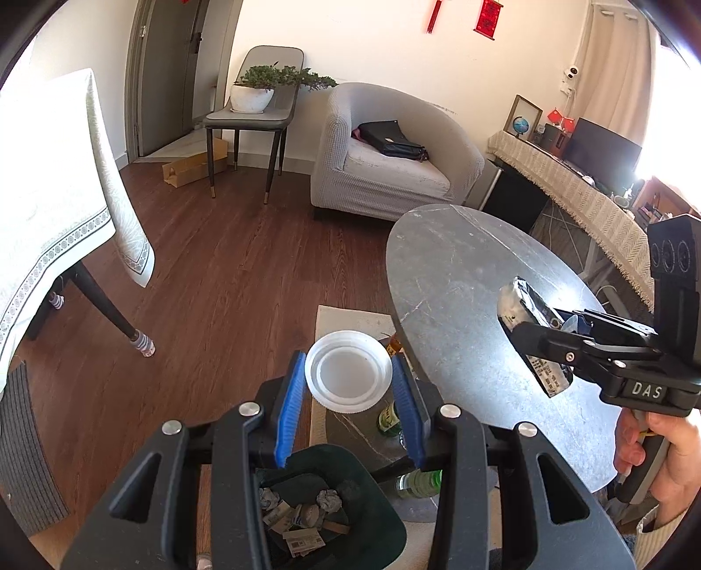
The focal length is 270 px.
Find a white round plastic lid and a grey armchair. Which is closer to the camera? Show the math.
White round plastic lid: pixel (346, 367), depth ≈ 12.0 cm
Grey armchair: pixel (354, 179), depth ≈ 102.7 cm
Comparison: 12.0 < 102.7
Closer to the camera: white round plastic lid
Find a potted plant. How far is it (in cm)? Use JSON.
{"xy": [252, 94], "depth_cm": 95.6}
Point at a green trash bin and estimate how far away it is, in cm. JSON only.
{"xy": [337, 466], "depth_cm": 39.7}
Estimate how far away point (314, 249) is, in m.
1.100
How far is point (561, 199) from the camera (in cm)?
90.6
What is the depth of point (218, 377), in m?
0.639
